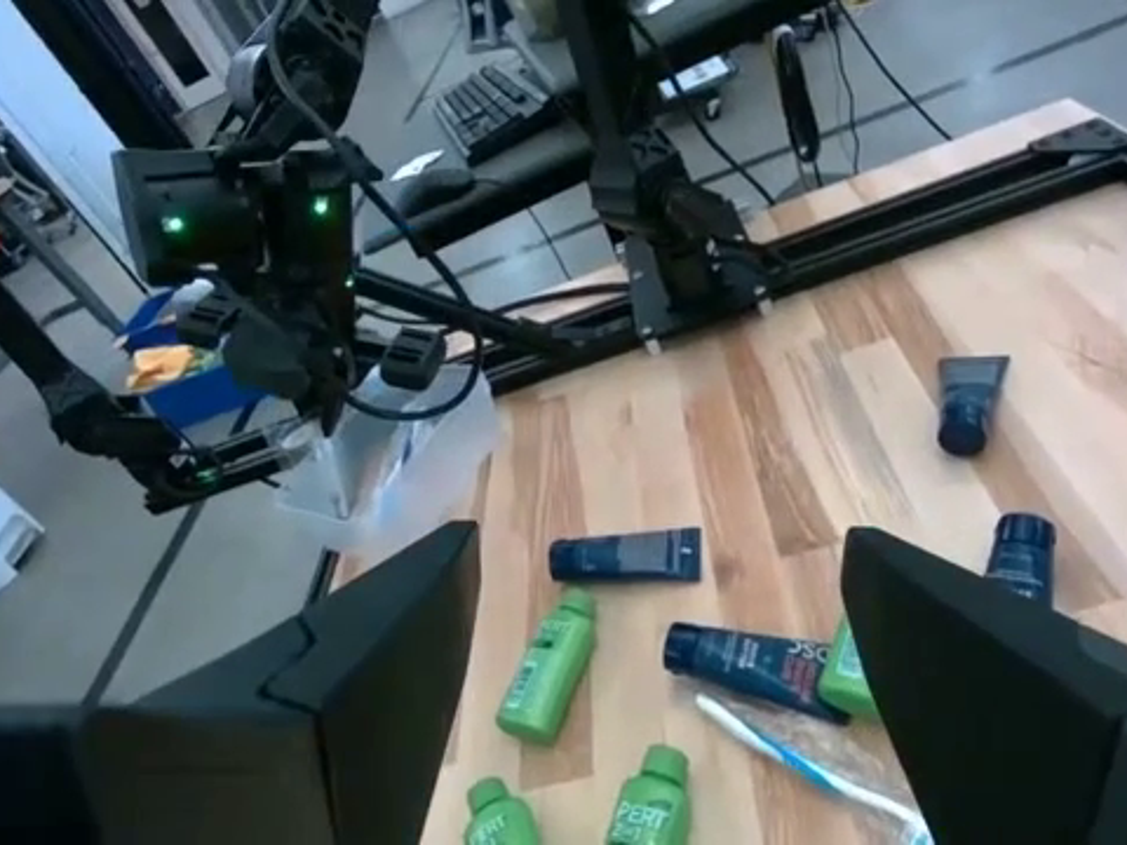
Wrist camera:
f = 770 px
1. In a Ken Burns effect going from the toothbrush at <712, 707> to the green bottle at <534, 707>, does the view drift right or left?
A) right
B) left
B
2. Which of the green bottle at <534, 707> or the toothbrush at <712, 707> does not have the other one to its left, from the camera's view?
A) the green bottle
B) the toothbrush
A
